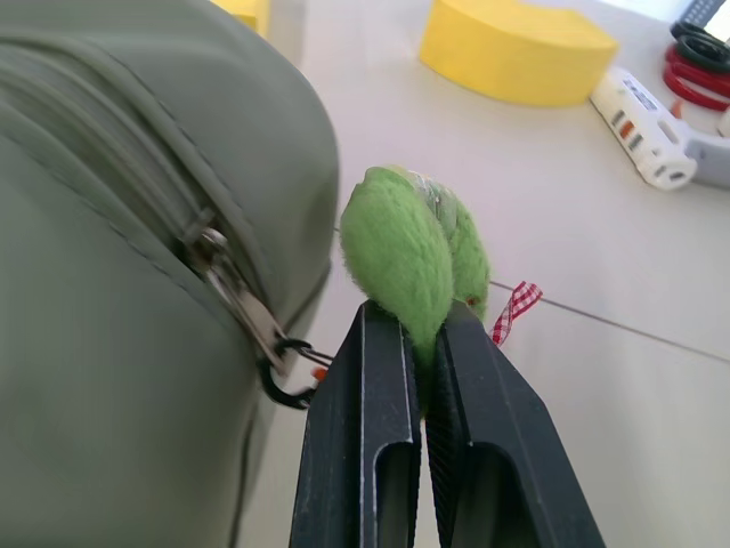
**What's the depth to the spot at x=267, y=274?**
about 97 millimetres

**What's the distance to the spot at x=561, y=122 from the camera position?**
about 363 millimetres

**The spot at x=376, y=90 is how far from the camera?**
about 339 millimetres

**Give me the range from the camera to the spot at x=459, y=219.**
about 93 millimetres

